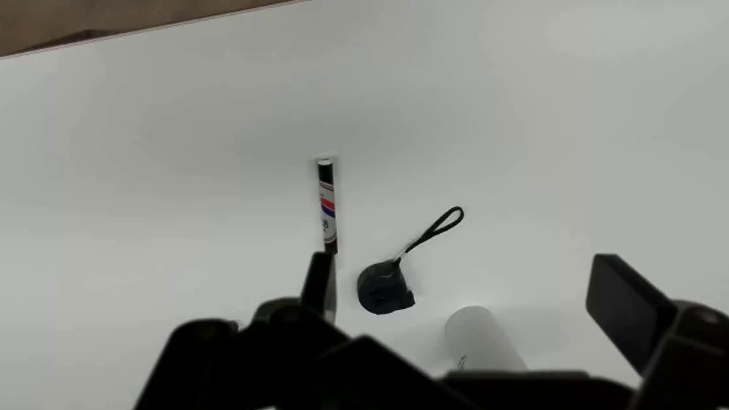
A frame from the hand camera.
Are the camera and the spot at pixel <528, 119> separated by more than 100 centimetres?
No.
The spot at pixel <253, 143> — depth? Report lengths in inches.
19.6 inches.
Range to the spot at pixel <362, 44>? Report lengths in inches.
18.4 inches.
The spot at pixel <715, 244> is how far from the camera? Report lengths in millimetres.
640 millimetres.
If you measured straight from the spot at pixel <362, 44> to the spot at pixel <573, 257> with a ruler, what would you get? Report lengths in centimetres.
39.0 centimetres.
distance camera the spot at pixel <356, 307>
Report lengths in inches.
24.1 inches.
